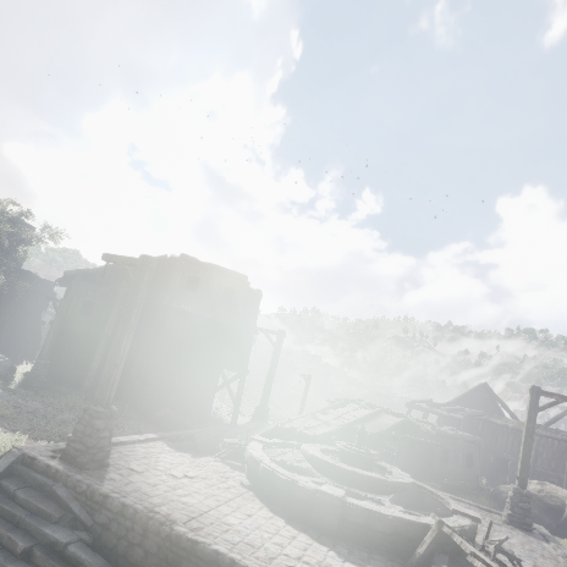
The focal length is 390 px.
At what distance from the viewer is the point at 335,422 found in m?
29.0

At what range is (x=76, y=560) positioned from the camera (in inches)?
232

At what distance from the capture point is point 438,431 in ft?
83.1

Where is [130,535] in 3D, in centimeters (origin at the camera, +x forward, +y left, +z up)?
(633, 264, -434)

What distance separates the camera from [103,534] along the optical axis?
21.3 feet

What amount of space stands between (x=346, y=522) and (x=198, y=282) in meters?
17.0

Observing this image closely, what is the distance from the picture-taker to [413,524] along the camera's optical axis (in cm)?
802

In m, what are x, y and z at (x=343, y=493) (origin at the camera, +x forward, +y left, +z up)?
(8.45, -1.29, -4.63)

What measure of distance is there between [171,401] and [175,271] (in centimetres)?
806

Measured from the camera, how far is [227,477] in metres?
9.96

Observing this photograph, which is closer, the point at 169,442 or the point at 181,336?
the point at 169,442

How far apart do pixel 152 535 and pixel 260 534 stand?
6.69 feet

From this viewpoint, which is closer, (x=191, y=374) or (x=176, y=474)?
(x=176, y=474)

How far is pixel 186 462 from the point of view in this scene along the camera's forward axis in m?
10.2

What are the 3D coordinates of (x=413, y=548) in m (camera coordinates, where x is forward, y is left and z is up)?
(8.11, -2.69, -5.57)

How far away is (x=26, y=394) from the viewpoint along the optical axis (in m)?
18.7

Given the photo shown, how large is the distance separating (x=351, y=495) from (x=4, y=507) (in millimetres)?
7481

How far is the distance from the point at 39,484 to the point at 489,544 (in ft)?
31.4

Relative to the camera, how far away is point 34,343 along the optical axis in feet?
101

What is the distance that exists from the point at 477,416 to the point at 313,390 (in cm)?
4183

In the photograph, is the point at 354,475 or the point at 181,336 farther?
the point at 181,336

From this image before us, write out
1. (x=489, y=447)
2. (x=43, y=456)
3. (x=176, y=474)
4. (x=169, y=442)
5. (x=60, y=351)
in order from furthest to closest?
(x=489, y=447) > (x=60, y=351) > (x=169, y=442) > (x=176, y=474) > (x=43, y=456)

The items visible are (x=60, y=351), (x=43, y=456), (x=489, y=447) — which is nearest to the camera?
(x=43, y=456)
